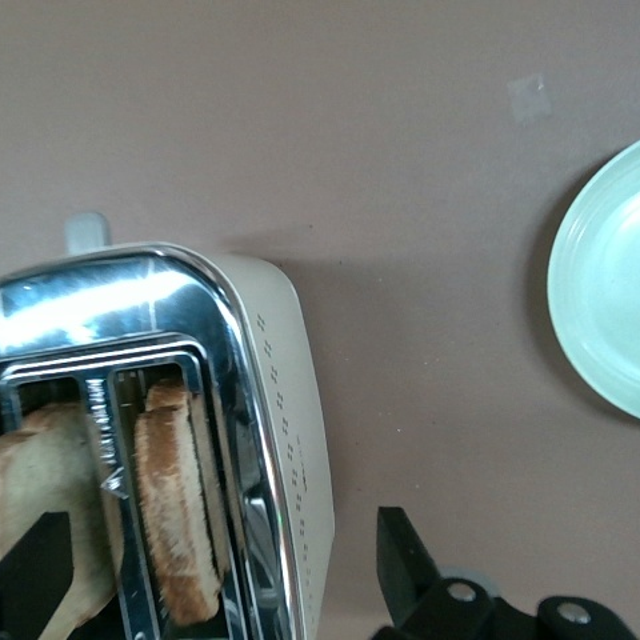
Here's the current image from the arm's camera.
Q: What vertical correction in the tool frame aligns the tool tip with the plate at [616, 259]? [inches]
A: up by 3.6 in
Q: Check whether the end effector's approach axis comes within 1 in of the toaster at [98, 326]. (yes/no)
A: no
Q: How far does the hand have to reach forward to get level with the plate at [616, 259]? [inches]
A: 7.3 in
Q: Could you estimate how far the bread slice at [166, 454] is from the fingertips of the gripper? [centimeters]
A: 5.3 cm
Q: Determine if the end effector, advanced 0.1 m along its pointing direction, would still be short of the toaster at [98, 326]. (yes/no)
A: no
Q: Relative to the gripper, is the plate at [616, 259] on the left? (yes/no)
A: no
